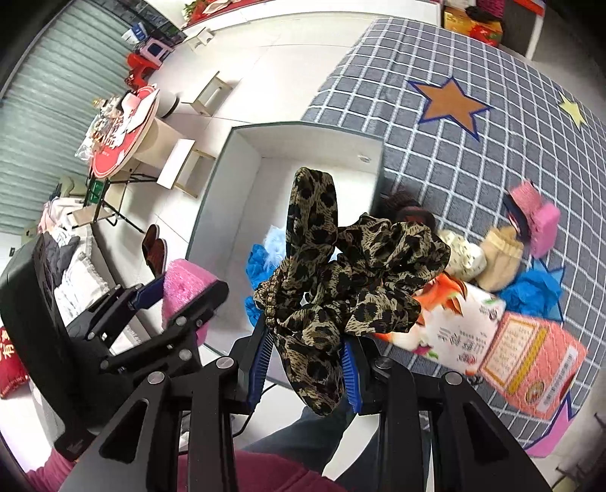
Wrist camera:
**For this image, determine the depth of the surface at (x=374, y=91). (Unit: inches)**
12.4 inches.

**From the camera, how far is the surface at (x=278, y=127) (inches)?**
10.2 inches.

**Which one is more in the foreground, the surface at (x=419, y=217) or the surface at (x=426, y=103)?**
The surface at (x=419, y=217).

